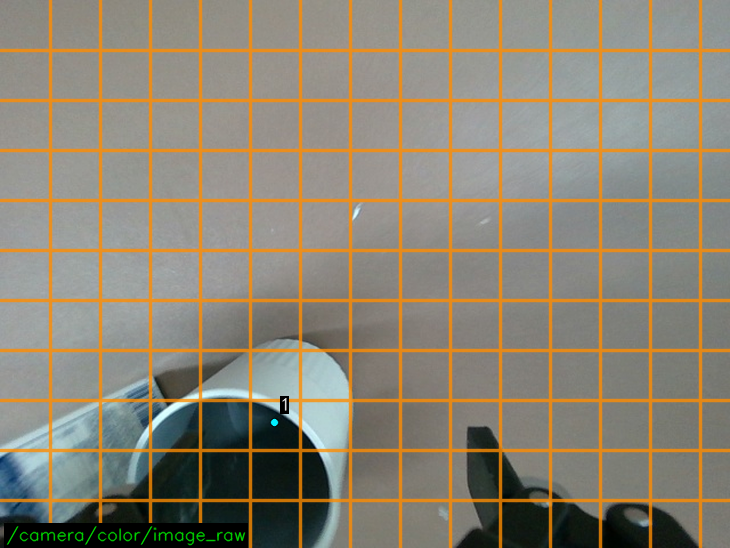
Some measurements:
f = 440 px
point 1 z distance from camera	25.3 centimetres.
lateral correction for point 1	Left by 4.2 centimetres.
